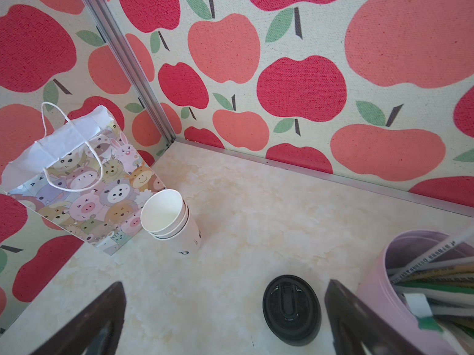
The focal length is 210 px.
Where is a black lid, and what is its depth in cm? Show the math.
Location: (292, 309)
Edges: (265, 319), (318, 301)
Span in pixels = sqrt((318 - 265)^2 + (319 - 301)^2) = 56 px
True span: about 8.8 cm
Distance from the camera = focal length * true span / span in pixels = 210 * 8.8 / 56 = 33.0 cm
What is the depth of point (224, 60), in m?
0.47
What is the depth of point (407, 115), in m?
0.36
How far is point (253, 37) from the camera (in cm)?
40.7
